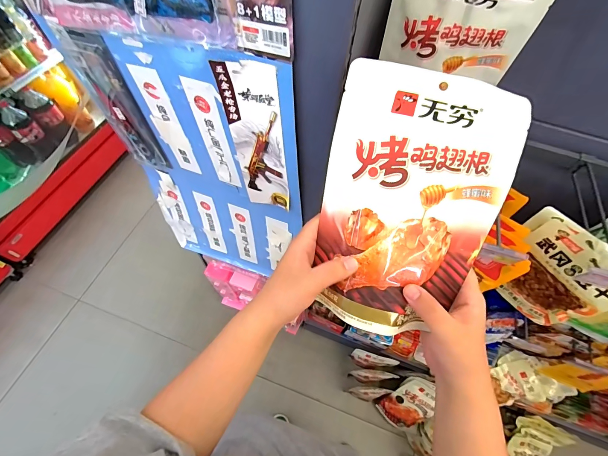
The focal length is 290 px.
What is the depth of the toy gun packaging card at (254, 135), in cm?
42.8
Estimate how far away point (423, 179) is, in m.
0.271
